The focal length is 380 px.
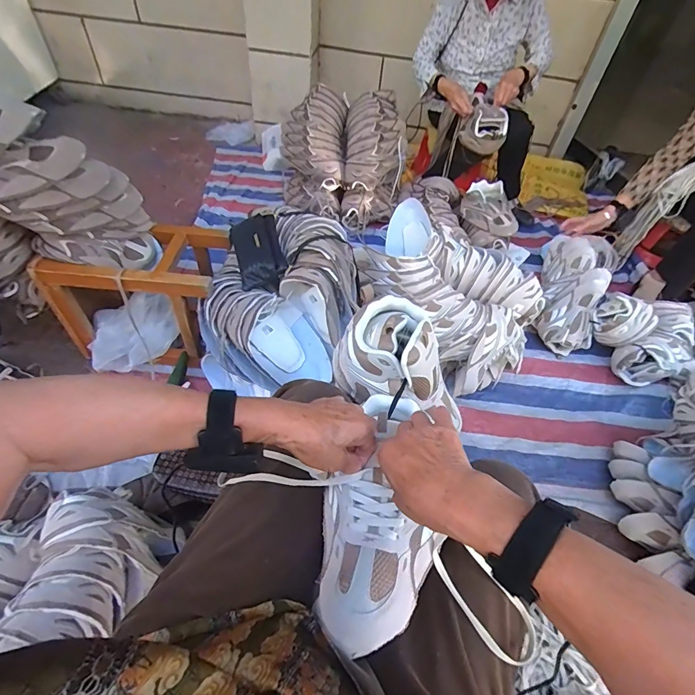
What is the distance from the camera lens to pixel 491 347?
2.987 ft

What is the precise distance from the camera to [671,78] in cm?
150.9

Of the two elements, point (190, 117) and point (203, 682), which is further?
point (190, 117)

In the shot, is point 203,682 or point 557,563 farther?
point 203,682

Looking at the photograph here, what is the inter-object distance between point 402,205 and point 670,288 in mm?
964

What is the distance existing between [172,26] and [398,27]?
1.121m

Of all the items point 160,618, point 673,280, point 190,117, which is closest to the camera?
point 160,618

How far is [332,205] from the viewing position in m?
1.436

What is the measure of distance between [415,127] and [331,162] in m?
0.633

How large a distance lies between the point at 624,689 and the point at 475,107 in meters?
1.510

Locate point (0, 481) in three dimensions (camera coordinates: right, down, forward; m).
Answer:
(-0.219, 0.085, 0.239)

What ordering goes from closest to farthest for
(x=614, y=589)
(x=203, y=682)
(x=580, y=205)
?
(x=614, y=589) < (x=203, y=682) < (x=580, y=205)

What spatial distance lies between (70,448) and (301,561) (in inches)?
10.54

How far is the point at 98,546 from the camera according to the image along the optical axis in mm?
608

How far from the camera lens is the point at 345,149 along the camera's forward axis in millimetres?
1454

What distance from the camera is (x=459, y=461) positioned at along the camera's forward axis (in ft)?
1.024

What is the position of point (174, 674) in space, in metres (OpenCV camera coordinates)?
(-0.113, 0.215, 0.248)

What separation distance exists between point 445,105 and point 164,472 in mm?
1526

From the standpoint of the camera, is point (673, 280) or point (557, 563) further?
point (673, 280)

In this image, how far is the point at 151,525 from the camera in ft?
2.288

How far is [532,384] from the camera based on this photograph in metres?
1.114

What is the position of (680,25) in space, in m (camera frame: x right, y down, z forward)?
(1.238, -1.199, 1.406)

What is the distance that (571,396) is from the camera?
3.626 feet
